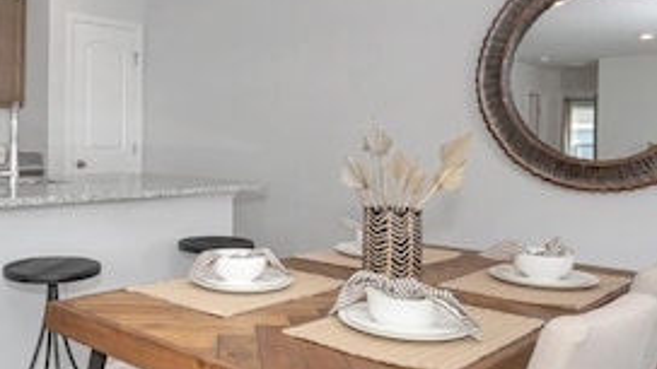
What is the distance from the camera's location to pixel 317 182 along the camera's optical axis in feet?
14.6

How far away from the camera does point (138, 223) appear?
320cm

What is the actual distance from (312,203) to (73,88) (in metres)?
2.06

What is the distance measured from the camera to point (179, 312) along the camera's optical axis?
1539 millimetres

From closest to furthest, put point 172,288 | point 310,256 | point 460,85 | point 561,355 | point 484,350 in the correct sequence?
point 561,355 < point 484,350 < point 172,288 < point 310,256 < point 460,85

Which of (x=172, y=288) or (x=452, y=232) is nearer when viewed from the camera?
(x=172, y=288)

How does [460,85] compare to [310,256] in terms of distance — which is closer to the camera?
[310,256]

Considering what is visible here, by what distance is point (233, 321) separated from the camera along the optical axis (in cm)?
150

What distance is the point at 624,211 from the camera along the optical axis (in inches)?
136

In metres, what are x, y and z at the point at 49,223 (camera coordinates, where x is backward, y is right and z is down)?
(-2.79, -1.19, 0.16)

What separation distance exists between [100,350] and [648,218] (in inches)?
108

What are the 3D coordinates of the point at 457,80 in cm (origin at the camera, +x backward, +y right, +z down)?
(-389, 66, -55)

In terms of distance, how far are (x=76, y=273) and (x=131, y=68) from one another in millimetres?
3303

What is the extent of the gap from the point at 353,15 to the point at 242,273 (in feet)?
9.29

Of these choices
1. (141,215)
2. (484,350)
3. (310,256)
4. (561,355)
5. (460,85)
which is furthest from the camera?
(460,85)

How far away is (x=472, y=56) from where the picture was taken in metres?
3.84

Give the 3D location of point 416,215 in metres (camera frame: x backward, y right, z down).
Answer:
(-1.91, 0.22, 0.08)

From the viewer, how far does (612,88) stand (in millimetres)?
3460

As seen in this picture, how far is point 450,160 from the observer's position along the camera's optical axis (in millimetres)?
1938

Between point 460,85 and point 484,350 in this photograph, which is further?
point 460,85

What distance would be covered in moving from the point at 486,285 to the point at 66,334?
113 centimetres

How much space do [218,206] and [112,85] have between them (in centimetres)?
217

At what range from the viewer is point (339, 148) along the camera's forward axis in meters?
4.37
